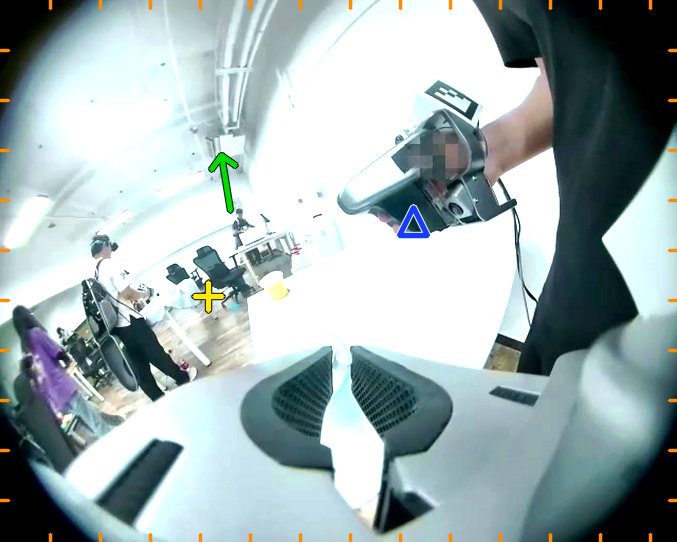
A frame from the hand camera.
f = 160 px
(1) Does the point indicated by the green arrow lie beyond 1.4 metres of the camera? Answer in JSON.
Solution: {"value": true}
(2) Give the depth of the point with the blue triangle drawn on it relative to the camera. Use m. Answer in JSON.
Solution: {"value_m": 0.16}
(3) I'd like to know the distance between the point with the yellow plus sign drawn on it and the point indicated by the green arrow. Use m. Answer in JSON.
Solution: {"value_m": 3.22}
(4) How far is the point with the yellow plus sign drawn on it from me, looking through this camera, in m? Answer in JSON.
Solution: {"value_m": 3.20}
